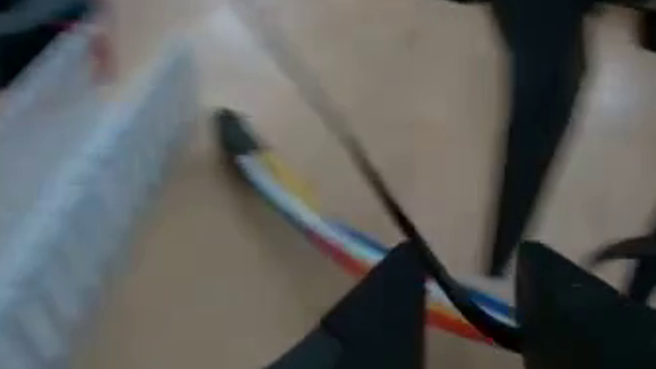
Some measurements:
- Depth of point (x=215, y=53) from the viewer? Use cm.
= 38.1
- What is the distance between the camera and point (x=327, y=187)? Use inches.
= 11.4
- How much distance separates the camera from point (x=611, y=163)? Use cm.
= 29.4
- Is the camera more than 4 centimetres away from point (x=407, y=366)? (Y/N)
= Y
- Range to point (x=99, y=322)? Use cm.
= 23.9
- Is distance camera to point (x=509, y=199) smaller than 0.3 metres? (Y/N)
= Y
